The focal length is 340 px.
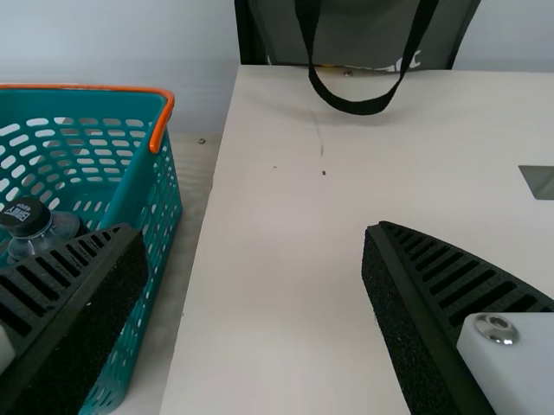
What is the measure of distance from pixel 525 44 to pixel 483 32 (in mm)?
98

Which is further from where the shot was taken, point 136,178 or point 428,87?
point 428,87

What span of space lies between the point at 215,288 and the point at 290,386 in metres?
0.105

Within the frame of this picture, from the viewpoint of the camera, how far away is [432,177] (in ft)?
1.272

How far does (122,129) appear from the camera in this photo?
0.470m

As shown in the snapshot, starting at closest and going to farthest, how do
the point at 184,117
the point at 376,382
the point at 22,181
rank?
the point at 376,382, the point at 22,181, the point at 184,117

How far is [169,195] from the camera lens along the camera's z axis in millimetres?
451

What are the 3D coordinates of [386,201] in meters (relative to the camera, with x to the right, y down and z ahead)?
(0.119, 0.000, 0.368)

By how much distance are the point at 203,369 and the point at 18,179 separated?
396 millimetres

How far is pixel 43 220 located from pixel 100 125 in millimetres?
181

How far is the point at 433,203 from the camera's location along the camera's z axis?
1.199 ft

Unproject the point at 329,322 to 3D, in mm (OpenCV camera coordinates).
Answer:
(45, 104, 290)

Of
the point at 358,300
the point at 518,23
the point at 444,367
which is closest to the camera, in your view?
the point at 444,367

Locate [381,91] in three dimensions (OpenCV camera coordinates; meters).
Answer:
(0.151, -0.161, 0.486)

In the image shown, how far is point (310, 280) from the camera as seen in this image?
1.029 feet

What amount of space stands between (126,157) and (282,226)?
0.297 m

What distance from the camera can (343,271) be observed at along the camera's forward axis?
31.9 centimetres

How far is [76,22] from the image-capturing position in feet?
2.181

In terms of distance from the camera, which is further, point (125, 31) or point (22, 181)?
point (125, 31)

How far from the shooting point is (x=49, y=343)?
0.224ft

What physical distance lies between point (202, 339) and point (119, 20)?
653 millimetres

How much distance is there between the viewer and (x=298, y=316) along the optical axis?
29.3 centimetres
